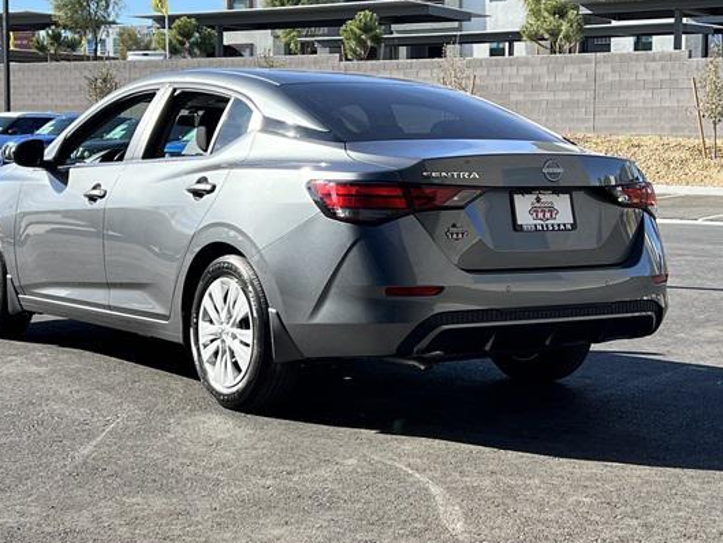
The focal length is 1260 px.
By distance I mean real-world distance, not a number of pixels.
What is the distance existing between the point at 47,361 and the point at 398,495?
315cm

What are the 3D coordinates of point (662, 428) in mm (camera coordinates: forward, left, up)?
(5680, -1348, -705)

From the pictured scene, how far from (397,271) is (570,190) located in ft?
3.10

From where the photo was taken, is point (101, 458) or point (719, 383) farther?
point (719, 383)

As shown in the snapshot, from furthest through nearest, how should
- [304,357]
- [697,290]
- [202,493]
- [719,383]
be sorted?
[697,290] → [719,383] → [304,357] → [202,493]

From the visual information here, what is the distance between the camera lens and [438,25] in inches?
2316

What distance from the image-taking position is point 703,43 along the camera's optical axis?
47545 mm

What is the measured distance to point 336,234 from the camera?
206 inches

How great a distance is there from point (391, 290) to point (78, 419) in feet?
5.26

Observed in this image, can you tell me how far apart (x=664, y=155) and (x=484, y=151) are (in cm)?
2487

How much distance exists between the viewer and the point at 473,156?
5327mm

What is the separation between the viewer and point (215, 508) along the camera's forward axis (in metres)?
4.38

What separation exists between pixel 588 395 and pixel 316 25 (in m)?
44.8

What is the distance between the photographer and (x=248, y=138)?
591cm

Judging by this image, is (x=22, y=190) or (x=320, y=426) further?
(x=22, y=190)

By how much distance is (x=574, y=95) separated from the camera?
108ft

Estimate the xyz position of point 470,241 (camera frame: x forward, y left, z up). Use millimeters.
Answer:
(5273, -458, 126)

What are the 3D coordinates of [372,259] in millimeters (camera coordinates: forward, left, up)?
(5166, -45, 51)

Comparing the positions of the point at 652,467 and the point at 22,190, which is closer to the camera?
the point at 652,467

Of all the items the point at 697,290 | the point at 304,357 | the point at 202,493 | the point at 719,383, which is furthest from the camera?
the point at 697,290

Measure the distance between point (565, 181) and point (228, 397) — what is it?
1.81 m

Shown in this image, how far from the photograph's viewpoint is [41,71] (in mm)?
45086

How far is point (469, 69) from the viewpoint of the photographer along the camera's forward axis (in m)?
34.6
